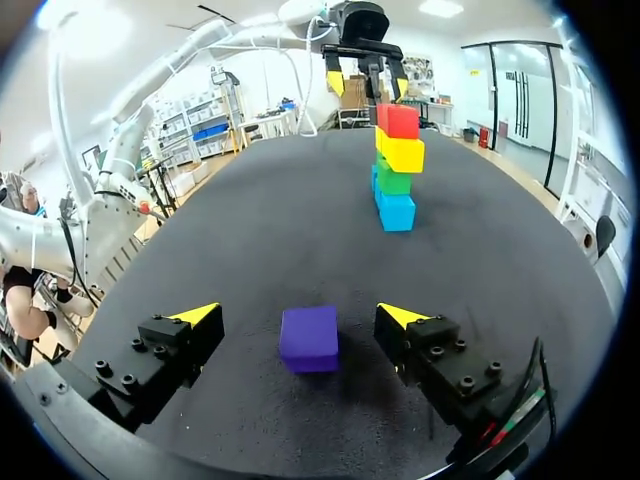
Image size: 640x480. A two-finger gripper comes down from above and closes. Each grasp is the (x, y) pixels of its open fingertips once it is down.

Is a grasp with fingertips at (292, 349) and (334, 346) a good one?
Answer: No

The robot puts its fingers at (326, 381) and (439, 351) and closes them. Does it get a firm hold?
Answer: No

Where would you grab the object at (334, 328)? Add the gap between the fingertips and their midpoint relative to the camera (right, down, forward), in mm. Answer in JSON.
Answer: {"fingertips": [[271, 349], [356, 343]], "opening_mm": 52, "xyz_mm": [5, 69, 113]}

